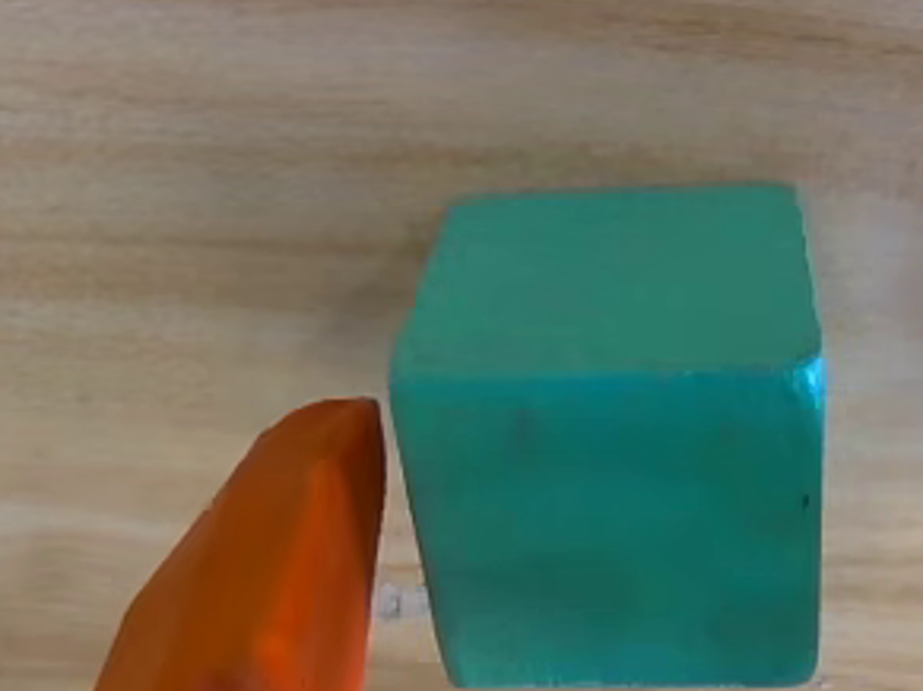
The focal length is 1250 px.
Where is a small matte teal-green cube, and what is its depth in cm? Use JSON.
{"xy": [607, 359], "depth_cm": 11.4}
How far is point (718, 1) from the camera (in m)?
0.134
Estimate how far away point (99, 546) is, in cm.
18.0
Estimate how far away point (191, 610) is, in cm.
9.9
